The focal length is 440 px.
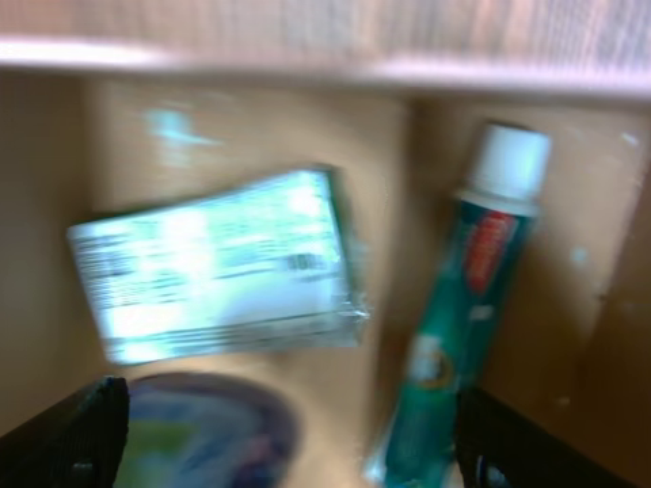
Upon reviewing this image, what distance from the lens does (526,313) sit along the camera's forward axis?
0.158 meters

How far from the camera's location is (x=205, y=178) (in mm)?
157

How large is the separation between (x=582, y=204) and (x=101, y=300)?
0.534 feet

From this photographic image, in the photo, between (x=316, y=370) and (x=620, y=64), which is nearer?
(x=620, y=64)

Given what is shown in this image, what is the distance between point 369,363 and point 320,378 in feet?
0.069

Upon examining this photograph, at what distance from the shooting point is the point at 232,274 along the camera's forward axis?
13.6 centimetres

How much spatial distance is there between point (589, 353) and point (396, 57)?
11.9 cm

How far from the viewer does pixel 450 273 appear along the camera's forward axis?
0.458 feet

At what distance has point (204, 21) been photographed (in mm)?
142

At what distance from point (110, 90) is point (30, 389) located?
106 millimetres

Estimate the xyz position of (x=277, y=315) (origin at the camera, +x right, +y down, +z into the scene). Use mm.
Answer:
(-15, 22, 138)

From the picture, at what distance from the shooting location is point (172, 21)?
143 mm

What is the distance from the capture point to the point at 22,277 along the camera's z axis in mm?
128

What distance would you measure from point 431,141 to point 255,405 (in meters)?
0.118

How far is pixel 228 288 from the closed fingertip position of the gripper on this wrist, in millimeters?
53

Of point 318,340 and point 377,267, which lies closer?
point 318,340

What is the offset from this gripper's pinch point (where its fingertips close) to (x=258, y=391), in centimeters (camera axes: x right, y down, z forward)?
(-1.9, 2.7, 8.5)

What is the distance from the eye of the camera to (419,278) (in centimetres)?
15.8

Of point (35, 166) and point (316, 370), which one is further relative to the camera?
point (316, 370)

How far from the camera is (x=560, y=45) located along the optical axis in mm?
132

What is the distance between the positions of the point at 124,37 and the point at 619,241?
177 mm

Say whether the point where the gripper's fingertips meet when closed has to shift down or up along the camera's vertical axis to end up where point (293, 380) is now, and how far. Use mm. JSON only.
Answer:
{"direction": "down", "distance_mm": 22}

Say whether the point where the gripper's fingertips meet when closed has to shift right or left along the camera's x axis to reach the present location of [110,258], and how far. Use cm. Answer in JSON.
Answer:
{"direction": "left", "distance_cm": 6.4}

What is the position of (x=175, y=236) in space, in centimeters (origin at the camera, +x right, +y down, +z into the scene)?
(-4.8, -0.2, 13.6)

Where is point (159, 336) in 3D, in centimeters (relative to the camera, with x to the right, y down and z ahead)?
(-5.8, 3.2, 14.9)
